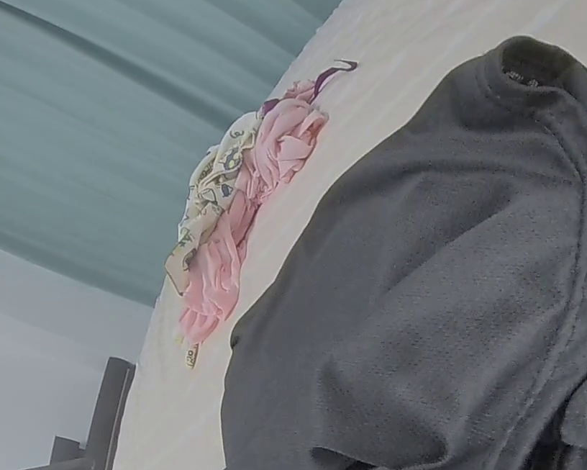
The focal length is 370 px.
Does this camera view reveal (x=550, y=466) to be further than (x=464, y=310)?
No

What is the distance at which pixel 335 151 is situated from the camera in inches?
15.90

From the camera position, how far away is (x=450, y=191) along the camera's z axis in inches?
5.49

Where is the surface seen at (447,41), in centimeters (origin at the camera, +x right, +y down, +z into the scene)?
(12.3, -17.5, 29.7)

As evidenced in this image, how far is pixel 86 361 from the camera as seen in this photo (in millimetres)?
2567

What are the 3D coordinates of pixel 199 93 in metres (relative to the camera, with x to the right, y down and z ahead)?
(-0.452, -0.654, 1.780)

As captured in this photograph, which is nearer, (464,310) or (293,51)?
(464,310)

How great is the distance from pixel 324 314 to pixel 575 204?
12.4 cm

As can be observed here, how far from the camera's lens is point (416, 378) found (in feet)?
0.377

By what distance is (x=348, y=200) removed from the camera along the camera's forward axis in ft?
0.642

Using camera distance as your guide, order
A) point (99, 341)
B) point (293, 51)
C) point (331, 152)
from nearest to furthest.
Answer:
point (331, 152), point (293, 51), point (99, 341)

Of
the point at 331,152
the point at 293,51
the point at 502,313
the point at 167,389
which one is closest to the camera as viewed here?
the point at 502,313

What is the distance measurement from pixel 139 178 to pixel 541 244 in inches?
88.96

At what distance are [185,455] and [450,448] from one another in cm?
44.9

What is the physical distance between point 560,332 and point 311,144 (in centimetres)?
43.3

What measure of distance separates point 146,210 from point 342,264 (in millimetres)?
2294

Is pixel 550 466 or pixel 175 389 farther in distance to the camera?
pixel 175 389

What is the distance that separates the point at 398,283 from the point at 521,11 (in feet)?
0.759

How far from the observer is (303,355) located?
183 millimetres

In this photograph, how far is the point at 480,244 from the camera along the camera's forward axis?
0.116 metres

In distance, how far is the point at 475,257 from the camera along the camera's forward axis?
0.115m

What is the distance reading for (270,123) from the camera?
0.507m

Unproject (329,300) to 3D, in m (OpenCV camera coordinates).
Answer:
(0.017, 0.032, 0.184)
